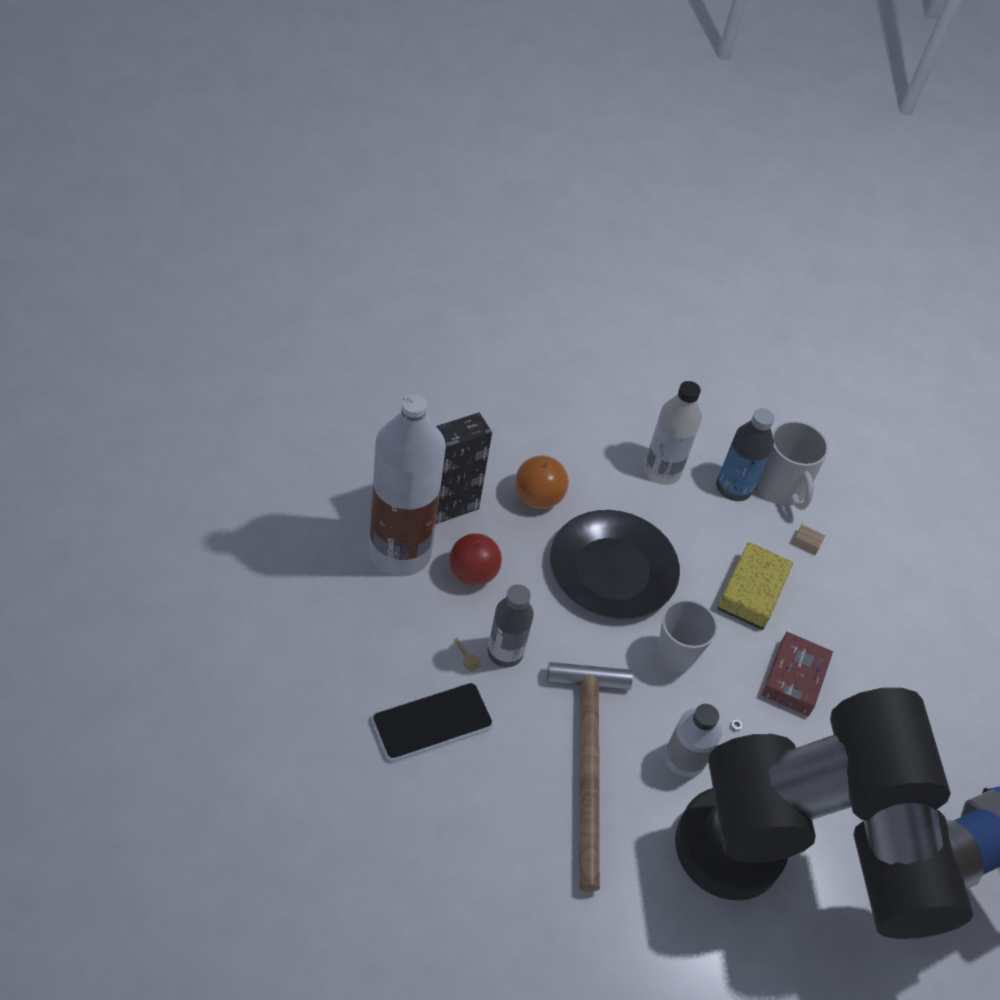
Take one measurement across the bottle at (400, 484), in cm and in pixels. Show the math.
Real span ≈ 8.4 cm
Edges: (373, 482), (439, 487)
Span in pixels = √((439 − 373)² + (487 − 482)²) = 66 px
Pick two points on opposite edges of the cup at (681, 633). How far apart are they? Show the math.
Real span ≈ 9.5 cm
Edges: (660, 660), (704, 605)
Span in pixels = √((704 − 660)² + (660 − 605)²) = 70 px
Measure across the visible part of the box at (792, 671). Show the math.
Real span ≈ 6.9 cm
Edges: (772, 664), (822, 682)
Span in pixels = √((822 − 772)² + (682 − 664)²) = 53 px
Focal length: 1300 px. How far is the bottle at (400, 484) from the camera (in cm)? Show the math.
Distance from the camera = focal length × real span / span in pixels = 1300 × 8.4 / 66 = 165.5 cm
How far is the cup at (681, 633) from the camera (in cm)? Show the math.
Distance from the camera = focal length × real span / span in pixels = 1300 × 9.5 / 70 = 176.4 cm
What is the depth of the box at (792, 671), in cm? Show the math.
Distance from the camera = focal length × real span / span in pixels = 1300 × 6.9 / 53 = 169.2 cm
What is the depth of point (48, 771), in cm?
156.5
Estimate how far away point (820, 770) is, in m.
1.421
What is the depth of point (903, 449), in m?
2.046
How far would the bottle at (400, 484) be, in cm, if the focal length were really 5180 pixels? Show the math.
Distance from the camera = focal length × real span / span in pixels = 5180 × 8.4 / 66 = 659.3 cm
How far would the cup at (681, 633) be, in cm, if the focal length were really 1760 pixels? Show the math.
Distance from the camera = focal length × real span / span in pixels = 1760 × 9.5 / 70 = 238.9 cm
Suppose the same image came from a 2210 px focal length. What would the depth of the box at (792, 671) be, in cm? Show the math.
Distance from the camera = focal length × real span / span in pixels = 2210 × 6.9 / 53 = 287.7 cm
